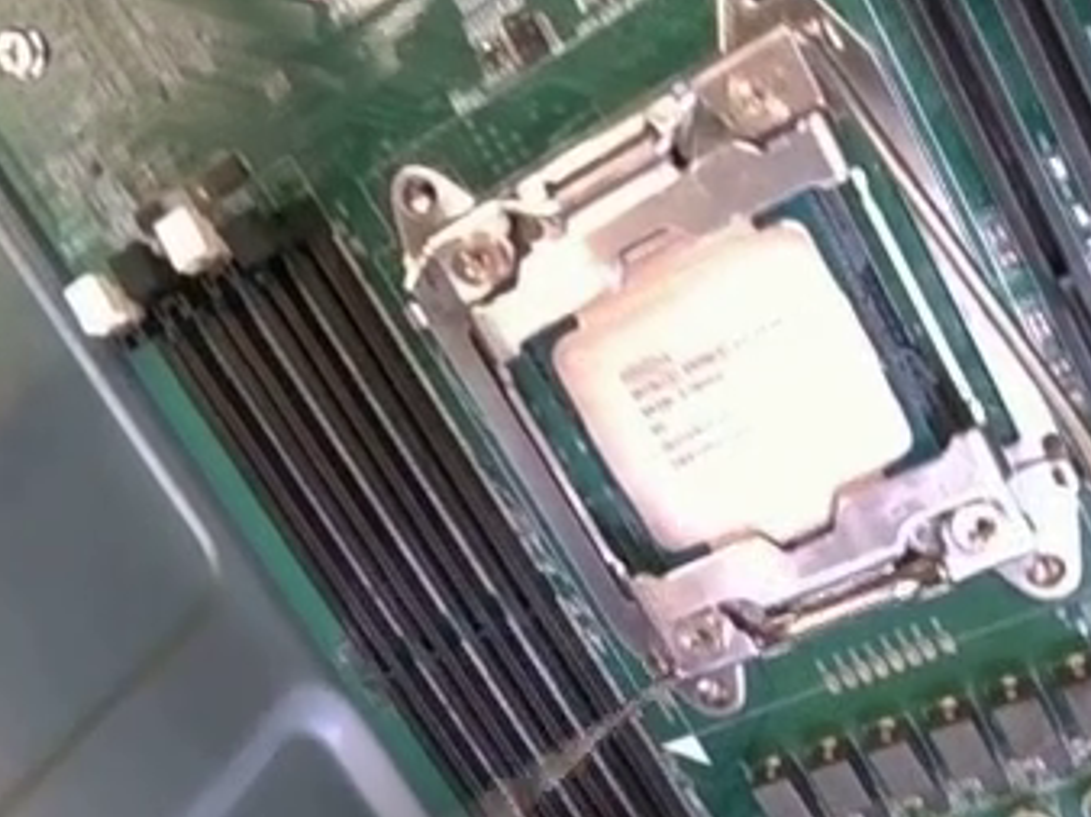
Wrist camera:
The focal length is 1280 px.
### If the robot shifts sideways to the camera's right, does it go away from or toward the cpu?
Toward

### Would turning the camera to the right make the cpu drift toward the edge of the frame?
No

